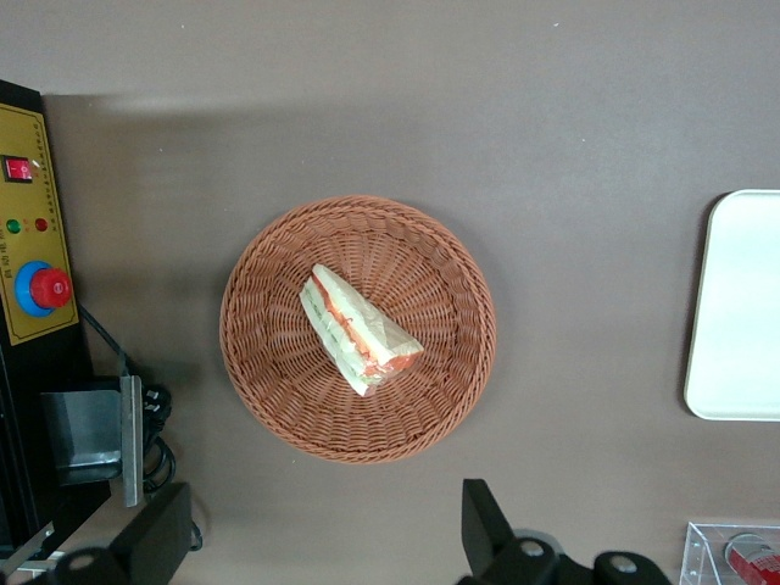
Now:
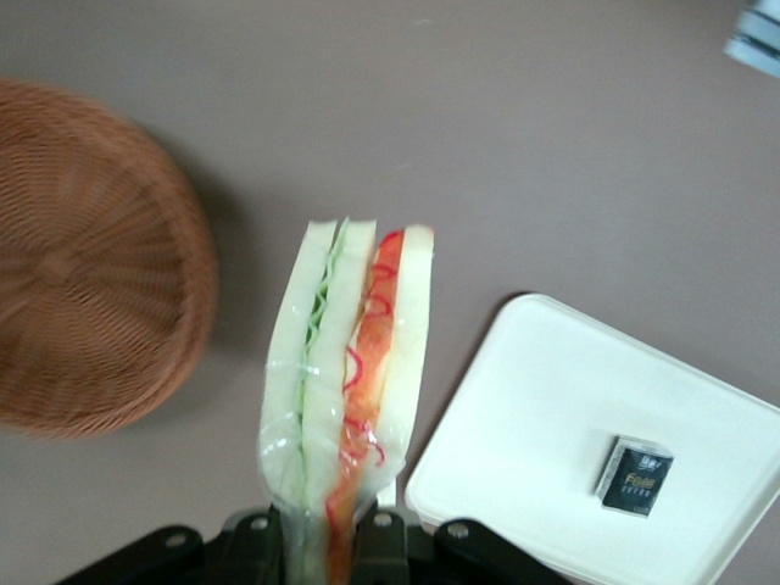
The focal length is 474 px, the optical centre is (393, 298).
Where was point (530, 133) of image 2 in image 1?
[679, 64]
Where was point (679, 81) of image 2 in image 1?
out of view
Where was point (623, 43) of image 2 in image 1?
out of view
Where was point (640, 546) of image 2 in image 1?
out of view
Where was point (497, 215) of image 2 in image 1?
[676, 141]
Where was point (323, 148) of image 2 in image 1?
[518, 152]
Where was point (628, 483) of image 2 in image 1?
out of view
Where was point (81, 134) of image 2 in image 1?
[355, 218]
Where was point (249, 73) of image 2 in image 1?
[443, 123]
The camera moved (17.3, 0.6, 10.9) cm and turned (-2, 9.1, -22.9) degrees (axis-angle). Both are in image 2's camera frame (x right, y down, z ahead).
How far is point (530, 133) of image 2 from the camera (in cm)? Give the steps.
Same point in image 1: (679, 64)
Lens distortion: small
Corrected for the turn = (679, 64) rotated by (2, -9.1, 22.9) degrees = (653, 172)
Parallax in x = 653 - 530 = 123 px
Pixels from centre = 653 - 393 = 260 px
Depth = (focal length * move right - pixels from centre * move ahead) / parallax = (474 * 17.3 - 260 * 10.9) / 123 = (8200.2 - 2834) / 123 = 5366.2 / 123 = 43.6 cm
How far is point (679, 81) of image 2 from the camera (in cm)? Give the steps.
Same point in image 1: out of view, so can't triangulate
Depth: about 42.5 cm
